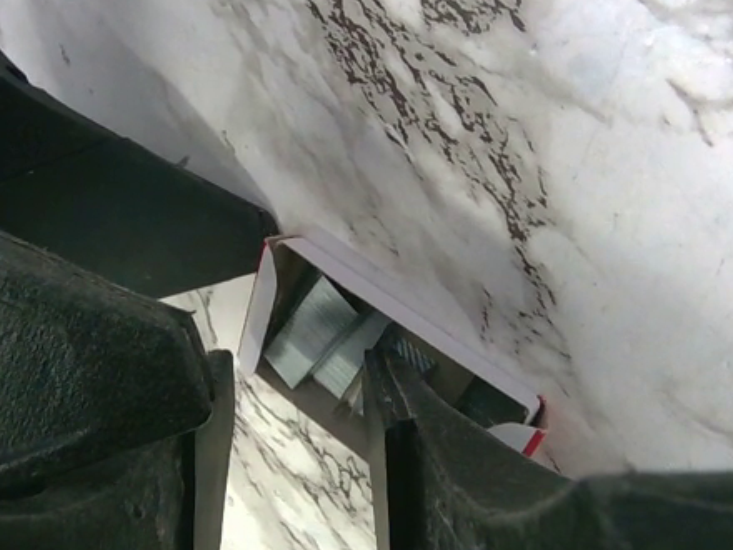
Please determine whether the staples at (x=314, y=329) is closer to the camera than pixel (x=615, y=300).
No
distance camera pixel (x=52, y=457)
Maybe 7.0 centimetres.
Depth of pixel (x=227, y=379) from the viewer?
Roughly 13.0 centimetres.
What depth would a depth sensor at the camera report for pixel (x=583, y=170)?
The depth is 11.5 centimetres.
